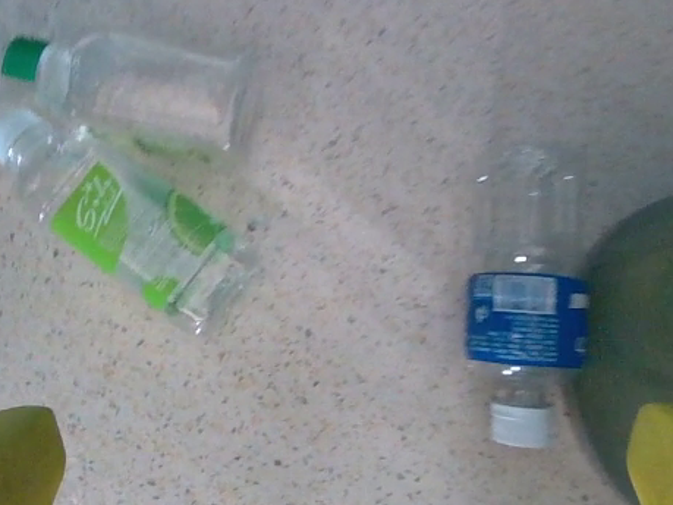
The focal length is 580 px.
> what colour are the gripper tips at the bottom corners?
yellow
> How distant is the green-label bottle located at column 135, row 237 from the spot at pixel column 647, row 452? Answer in cm. Return JSON.
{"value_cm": 24.7}
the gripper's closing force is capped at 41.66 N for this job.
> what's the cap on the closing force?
the closing force is capped at 41.66 N.
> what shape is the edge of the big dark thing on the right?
curved, like part of a circle
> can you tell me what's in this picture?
three clear plastic bottles lie on a pale speckled surface, with part of a dark rounded object at the right and yellow gripper tips at the bottom corners.
> Between the green-label bottle located at column 135, row 237 and the spot at pixel column 425, row 253, which is at greater depth? Return JSON.
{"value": "spot at pixel column 425, row 253"}
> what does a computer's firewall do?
it filters network traffic and blocks connections that aren't allowed.
